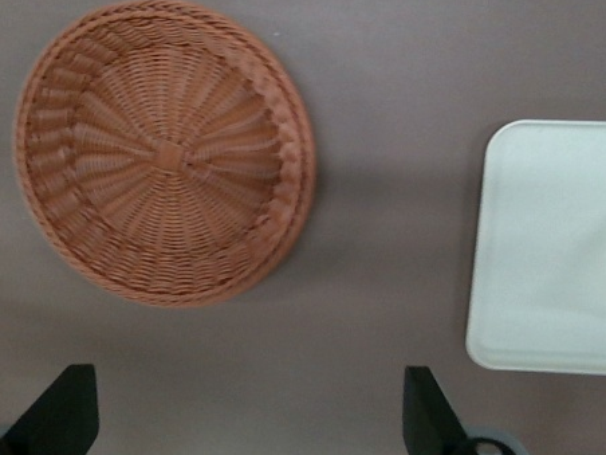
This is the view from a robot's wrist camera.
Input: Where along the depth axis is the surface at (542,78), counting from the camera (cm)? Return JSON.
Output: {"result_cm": 48.8}
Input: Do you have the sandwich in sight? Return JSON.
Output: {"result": false}
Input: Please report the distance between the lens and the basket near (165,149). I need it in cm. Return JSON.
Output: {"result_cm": 52.0}
